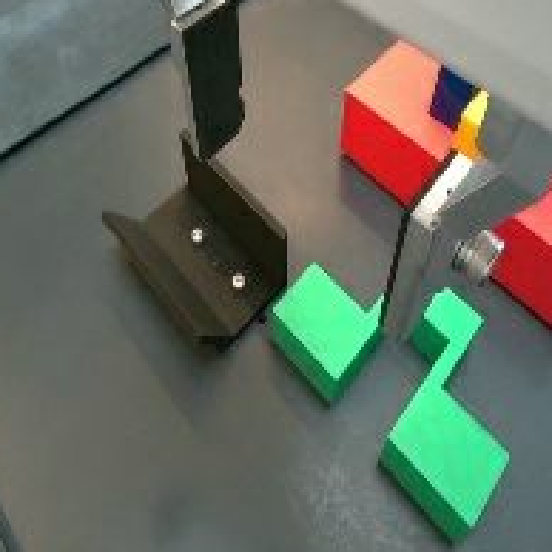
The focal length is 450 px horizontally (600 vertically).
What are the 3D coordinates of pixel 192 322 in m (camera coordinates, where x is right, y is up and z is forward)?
(-0.056, -0.024, 0.296)

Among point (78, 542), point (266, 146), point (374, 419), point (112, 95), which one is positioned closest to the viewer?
point (78, 542)

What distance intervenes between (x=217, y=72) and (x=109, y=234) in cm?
25.7

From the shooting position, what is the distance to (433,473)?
0.845 feet

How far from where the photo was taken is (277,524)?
274 millimetres

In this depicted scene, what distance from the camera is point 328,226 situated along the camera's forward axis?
0.385m

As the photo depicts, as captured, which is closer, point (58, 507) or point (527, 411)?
point (58, 507)

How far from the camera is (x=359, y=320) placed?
30.7 cm

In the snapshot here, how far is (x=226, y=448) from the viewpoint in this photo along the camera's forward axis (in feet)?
0.973

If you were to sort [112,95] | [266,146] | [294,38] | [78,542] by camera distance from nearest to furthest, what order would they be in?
1. [78,542]
2. [266,146]
3. [112,95]
4. [294,38]

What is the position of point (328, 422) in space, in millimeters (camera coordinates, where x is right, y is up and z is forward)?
(37, -76, 304)

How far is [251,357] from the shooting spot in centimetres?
32.8

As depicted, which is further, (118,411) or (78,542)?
(118,411)

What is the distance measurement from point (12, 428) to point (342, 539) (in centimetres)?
23.2

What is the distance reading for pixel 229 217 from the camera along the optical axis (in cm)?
36.5

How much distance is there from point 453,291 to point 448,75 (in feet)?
0.412

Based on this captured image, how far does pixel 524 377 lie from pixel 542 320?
0.044 metres

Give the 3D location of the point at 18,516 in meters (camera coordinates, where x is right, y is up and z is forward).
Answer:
(-0.165, -0.116, 0.277)

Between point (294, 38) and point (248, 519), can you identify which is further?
point (294, 38)

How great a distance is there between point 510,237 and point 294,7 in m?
0.342

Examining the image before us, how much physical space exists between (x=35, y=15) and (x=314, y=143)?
0.933ft

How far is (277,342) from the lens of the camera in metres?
0.329

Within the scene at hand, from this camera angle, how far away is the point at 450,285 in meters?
0.353
